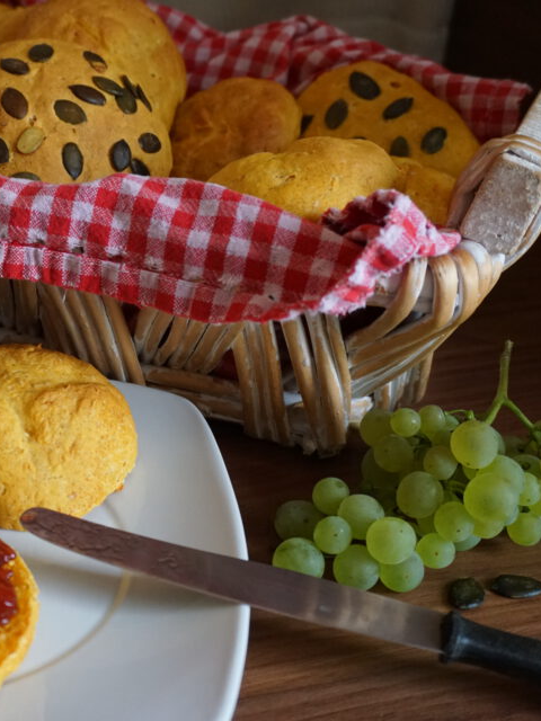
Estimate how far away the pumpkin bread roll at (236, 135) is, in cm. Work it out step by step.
Opposite edges: (171, 153), (296, 101)
Physical size ≈ 5.0 cm
Size in pixels = sqrt((296 - 171)^2 + (153 - 101)^2) = 135 px
Focal length ≈ 1610 px
Depth = focal length * physical size / size in pixels = 1610 * 5.0 / 135 = 59.6 cm
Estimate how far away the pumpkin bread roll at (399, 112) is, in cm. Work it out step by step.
Opposite edges: (298, 94), (479, 145)
Physical size ≈ 7.0 cm
Size in pixels = sqrt((479 - 298)^2 + (145 - 94)^2) = 188 px
Depth = focal length * physical size / size in pixels = 1610 * 7.0 / 188 = 59.9 cm
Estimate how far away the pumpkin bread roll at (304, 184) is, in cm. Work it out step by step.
Opposite edges: (210, 181), (397, 171)
Physical size ≈ 6.1 cm
Size in pixels = sqrt((397 - 210)^2 + (181 - 171)^2) = 187 px
Depth = focal length * physical size / size in pixels = 1610 * 6.1 / 187 = 52.5 cm
